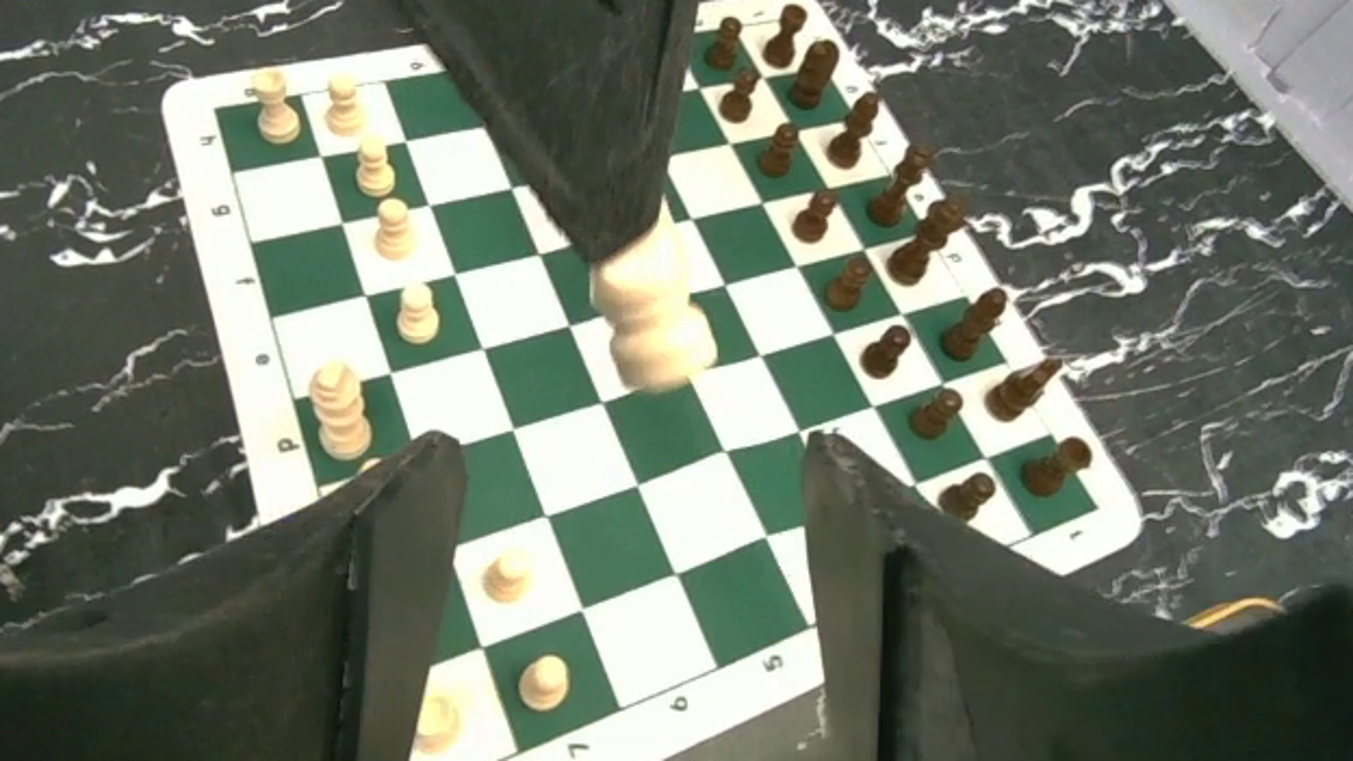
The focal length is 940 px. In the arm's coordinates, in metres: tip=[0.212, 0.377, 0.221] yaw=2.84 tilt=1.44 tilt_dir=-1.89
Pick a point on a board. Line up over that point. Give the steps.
Board: pixel (638, 484)
Going straight down, the gripper lands at: (548, 702)
Offset right in the picture ≈ 0.030 m
Offset up in the picture ≈ 0.084 m
Picture right, in the arm's axes = (cos(yaw), sin(yaw)) = (cos(2.84), sin(2.84)) = (-0.955, 0.297)
Picture up, in the arm's axes = (-sin(yaw), cos(yaw)) = (-0.297, -0.955)
Move = offset right × picture right + offset up × picture up = 0.030 × (-0.955, 0.297) + 0.084 × (-0.297, -0.955) = (-0.054, -0.071) m
Target = tip + move = (0.212, 0.377) + (-0.054, -0.071) = (0.158, 0.306) m
Length of the move = √((-0.054)² + (-0.071)²) = 0.089 m
Lined up before the move (within 0.02 m)? 0.089 ≥ 0.02, so no
